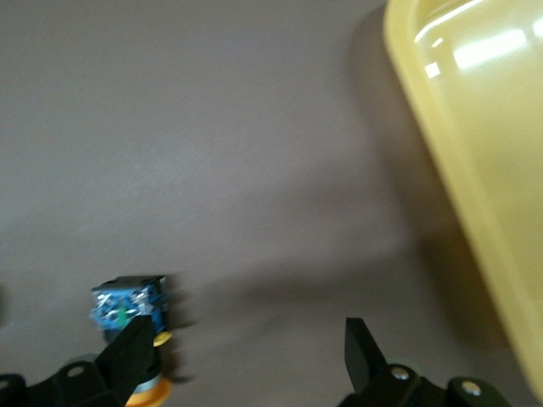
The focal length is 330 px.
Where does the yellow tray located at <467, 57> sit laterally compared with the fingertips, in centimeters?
right by 12.3 cm
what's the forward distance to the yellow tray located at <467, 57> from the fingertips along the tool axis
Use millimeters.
40 mm
